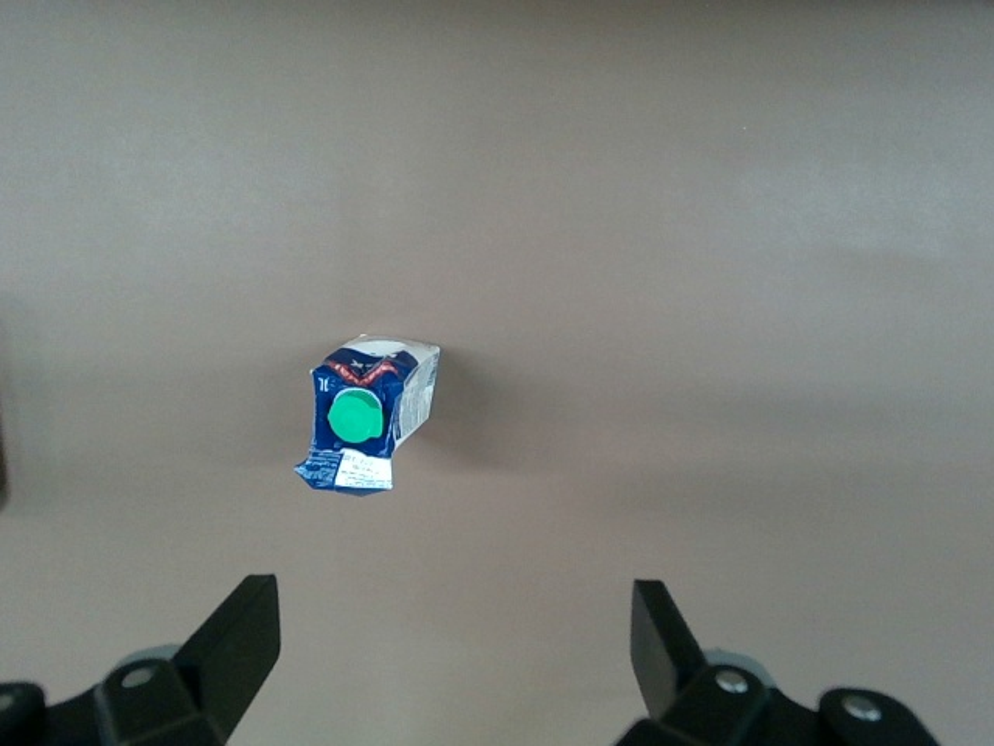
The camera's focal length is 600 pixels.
Tell me the up/down offset of the green cap relative to the end effector's line of sight in the wrist image. Report lengths in millimetres.
Answer:
up: 14 mm
Tell me how much farther the gripper must advance to line up with the green cap.
[1] 210 mm
[2] 132 mm
[3] 83 mm
Answer:
[1] 210 mm
